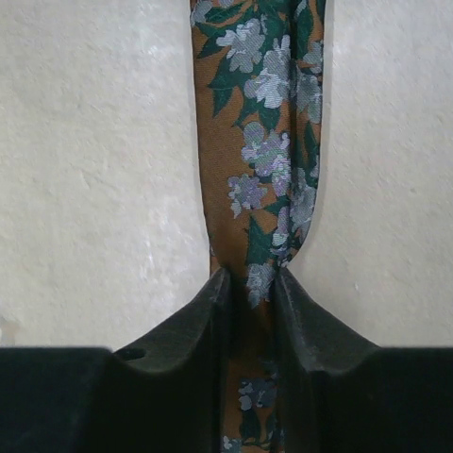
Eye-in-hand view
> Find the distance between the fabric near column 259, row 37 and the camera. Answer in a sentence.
Its depth is about 123 mm.
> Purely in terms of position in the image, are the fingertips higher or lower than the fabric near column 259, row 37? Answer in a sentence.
The fingertips are lower in the image.
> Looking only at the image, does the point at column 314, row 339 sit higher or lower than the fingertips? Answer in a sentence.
In the image, the point at column 314, row 339 appears lower than the fingertips.
